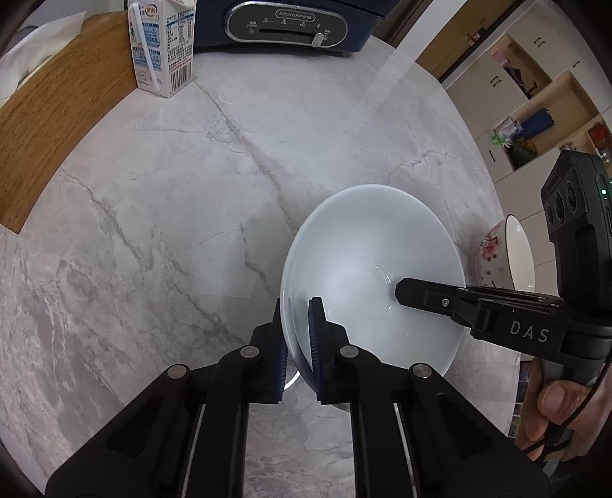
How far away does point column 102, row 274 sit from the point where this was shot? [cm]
12.7 cm
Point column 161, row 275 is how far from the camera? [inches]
5.6 in
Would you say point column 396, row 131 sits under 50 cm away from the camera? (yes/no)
yes
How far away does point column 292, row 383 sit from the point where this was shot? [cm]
14.9 cm
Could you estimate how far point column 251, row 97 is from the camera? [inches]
8.3 in
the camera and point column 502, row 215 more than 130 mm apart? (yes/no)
yes
